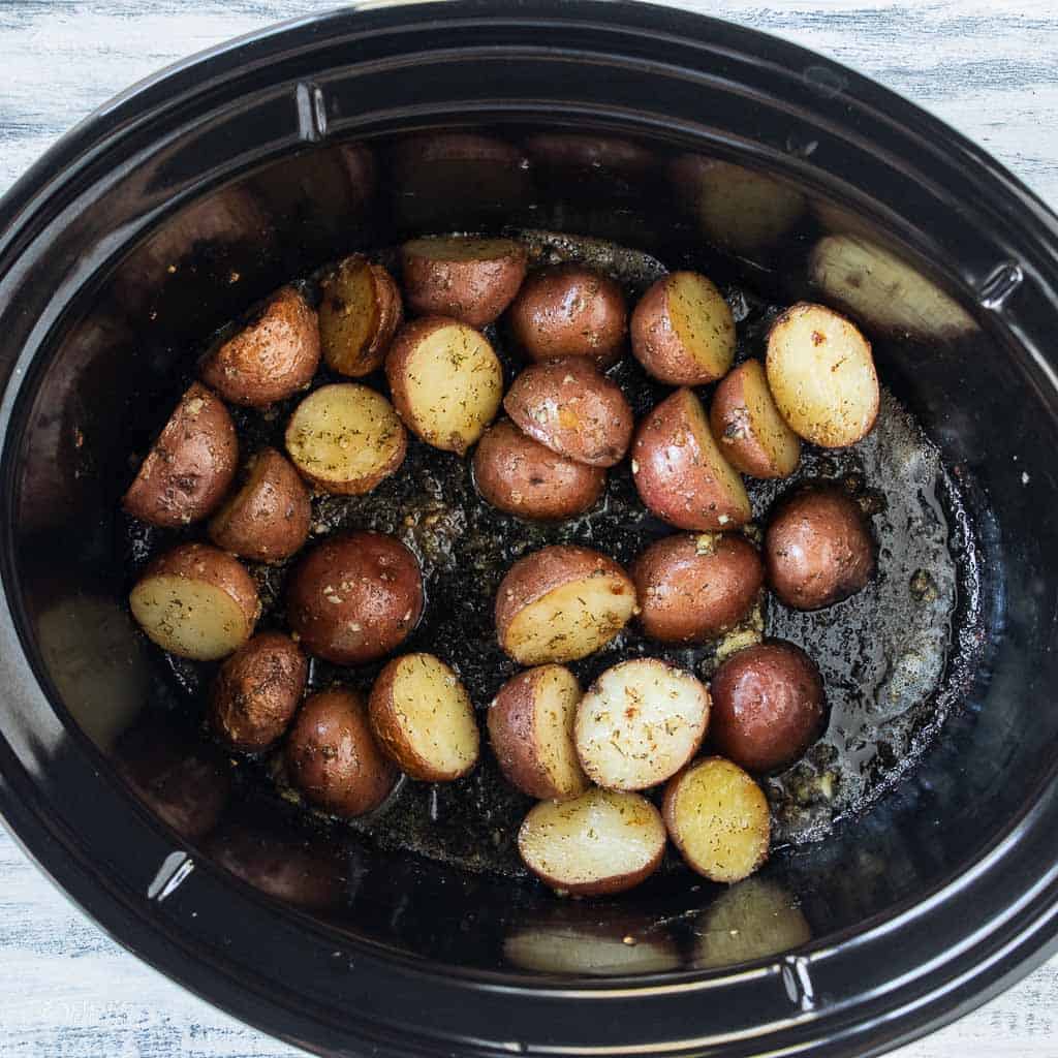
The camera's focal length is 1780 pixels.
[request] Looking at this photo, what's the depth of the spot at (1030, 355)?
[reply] 55.8 cm
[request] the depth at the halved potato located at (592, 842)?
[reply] 60.5 cm
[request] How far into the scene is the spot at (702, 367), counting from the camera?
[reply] 60.8 cm
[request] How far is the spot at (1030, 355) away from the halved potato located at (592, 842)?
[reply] 21.6 cm
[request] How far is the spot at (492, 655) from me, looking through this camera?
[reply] 63.3 cm
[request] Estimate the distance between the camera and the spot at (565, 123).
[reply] 56.8 cm
